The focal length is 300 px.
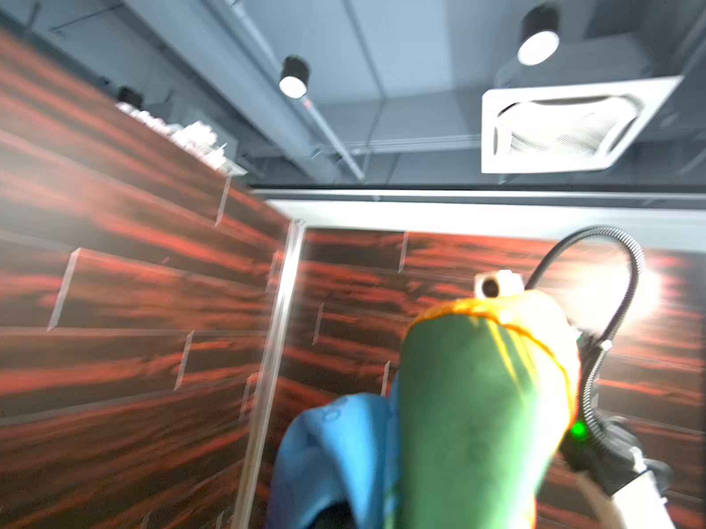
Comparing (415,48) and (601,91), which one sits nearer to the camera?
(601,91)

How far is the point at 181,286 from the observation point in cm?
62.0

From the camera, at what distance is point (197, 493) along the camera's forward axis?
709 millimetres

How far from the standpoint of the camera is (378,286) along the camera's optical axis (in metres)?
0.82

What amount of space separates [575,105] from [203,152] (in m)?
2.04

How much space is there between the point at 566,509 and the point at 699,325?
0.44m

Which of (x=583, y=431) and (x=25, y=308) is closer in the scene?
(x=583, y=431)

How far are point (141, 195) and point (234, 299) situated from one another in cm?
30.5

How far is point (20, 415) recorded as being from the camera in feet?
1.38

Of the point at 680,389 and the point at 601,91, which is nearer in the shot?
the point at 680,389

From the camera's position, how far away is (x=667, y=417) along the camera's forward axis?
0.54 m

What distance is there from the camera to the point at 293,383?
86.8 centimetres

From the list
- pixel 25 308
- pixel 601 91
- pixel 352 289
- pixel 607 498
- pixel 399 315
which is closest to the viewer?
pixel 607 498

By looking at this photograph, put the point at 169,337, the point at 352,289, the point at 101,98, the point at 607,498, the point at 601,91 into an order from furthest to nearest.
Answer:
1. the point at 601,91
2. the point at 352,289
3. the point at 169,337
4. the point at 101,98
5. the point at 607,498

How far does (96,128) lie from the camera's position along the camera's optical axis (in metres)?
0.47

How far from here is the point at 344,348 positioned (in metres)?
0.82

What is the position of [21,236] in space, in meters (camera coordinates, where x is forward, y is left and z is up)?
(0.406, 0.424, 0.034)

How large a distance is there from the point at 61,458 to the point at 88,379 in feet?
0.35

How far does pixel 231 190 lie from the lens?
714 millimetres

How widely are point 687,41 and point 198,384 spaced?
2573 millimetres

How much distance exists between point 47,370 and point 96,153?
30.1cm

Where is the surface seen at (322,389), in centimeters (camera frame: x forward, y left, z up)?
(82.6, 8.2, -32.6)

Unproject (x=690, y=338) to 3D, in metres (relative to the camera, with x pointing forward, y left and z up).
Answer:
(0.549, -0.672, -0.138)
